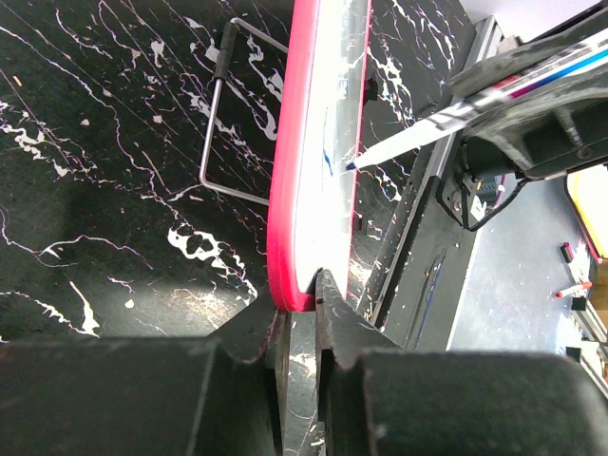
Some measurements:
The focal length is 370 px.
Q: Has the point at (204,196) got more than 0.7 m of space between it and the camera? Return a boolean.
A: false
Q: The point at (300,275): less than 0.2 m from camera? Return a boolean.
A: true
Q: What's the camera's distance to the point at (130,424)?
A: approx. 0.031 m
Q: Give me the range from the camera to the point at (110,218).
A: approx. 0.251 m
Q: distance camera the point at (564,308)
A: approx. 0.732 m
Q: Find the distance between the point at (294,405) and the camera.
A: approx. 0.327 m
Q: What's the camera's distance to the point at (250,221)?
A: approx. 0.317 m
